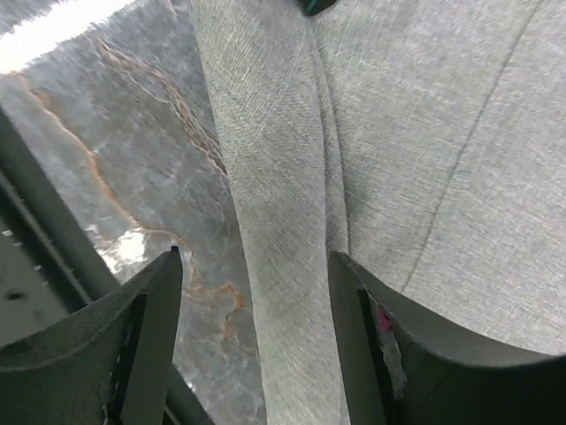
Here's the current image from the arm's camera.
(1) Which one is closer up, the spot at pixel x=529, y=113 or the spot at pixel x=243, y=137?
Solution: spot at pixel x=243, y=137
(2) How far from the spot at pixel x=243, y=137 is the spot at pixel x=341, y=84 (millimeters)? Digits only.
Solution: 48
(3) distance from the spot at pixel x=301, y=68 to the spot at pixel x=529, y=113 (millimeters)? Digits only.
Solution: 107
